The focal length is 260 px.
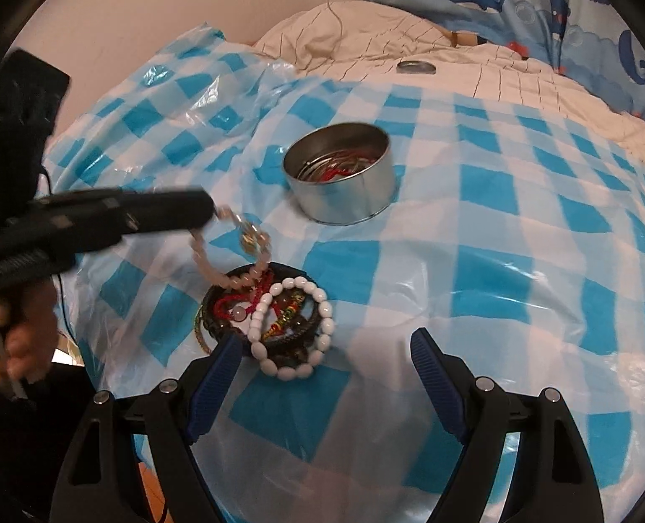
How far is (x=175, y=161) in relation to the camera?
32.7 cm

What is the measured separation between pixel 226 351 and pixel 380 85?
19.14 inches

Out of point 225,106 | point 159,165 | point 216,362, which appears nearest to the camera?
point 216,362

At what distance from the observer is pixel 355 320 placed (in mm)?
156

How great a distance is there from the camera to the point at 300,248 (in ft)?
0.69

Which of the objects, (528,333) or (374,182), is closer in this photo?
(528,333)

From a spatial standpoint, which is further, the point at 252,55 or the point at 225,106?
the point at 252,55

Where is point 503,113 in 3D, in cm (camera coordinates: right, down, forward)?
(29.0, -24.2, 28.9)

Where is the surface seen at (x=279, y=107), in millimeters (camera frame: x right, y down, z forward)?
(-62, -218, 314)

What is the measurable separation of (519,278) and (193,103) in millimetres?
493

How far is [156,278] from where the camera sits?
198mm

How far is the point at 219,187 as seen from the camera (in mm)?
276

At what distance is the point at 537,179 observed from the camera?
0.615 feet

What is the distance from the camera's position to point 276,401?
0.407 feet

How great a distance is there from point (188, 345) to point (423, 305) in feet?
0.52

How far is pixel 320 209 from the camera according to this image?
0.693 ft

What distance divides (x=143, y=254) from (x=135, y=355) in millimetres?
117
